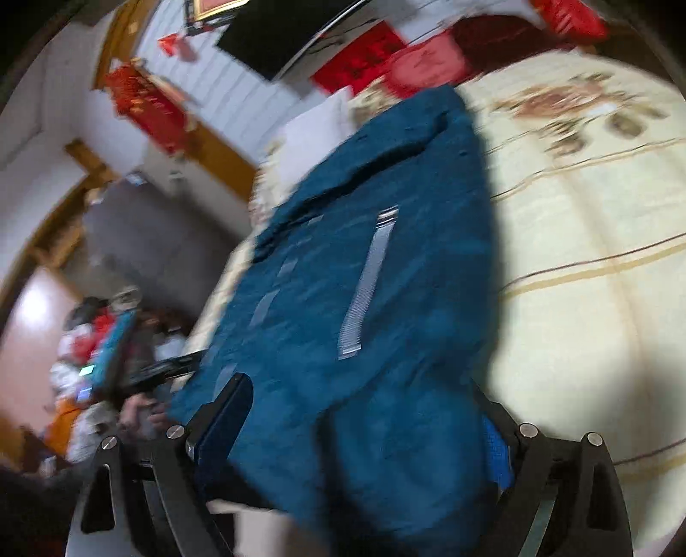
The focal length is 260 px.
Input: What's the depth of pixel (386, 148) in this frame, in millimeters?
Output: Somewhere near 312 mm.
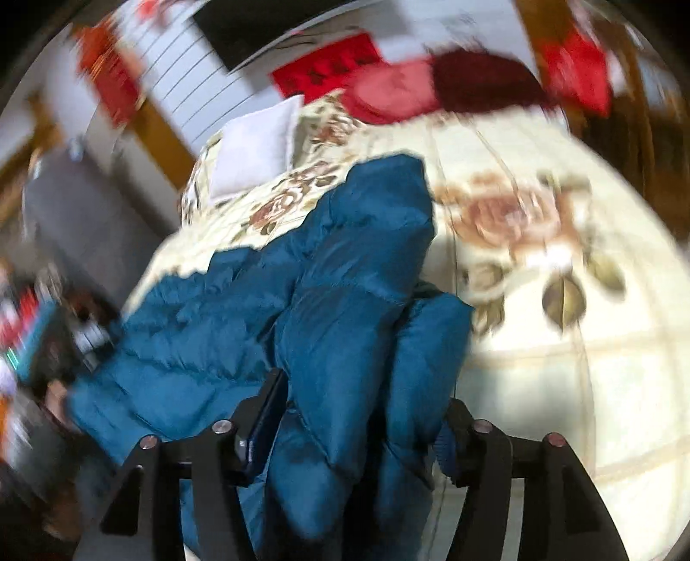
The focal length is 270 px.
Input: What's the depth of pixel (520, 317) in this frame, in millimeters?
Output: Somewhere near 173 mm.
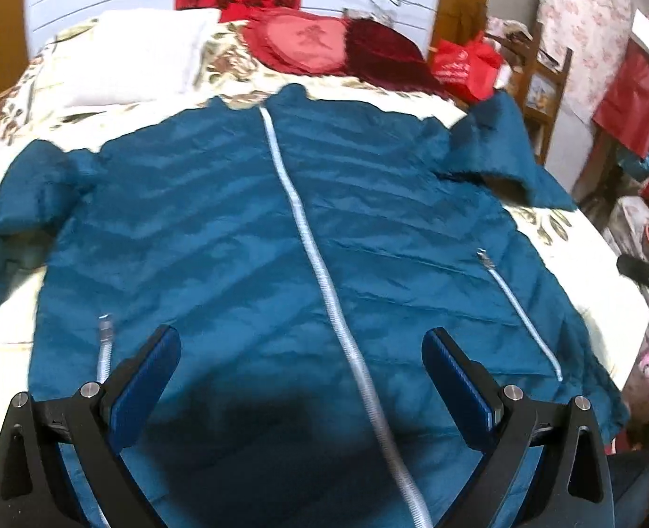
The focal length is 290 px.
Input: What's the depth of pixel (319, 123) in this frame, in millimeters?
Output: Somewhere near 412 mm.
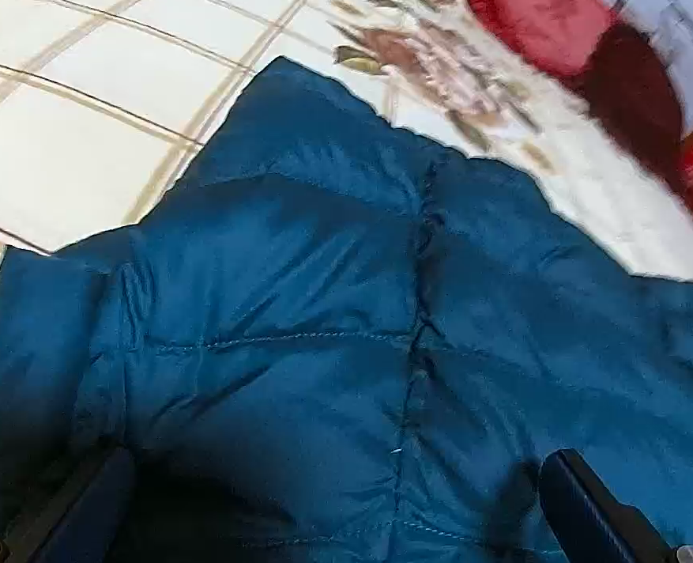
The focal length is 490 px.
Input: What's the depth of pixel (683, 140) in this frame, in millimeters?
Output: Somewhere near 1150 mm.
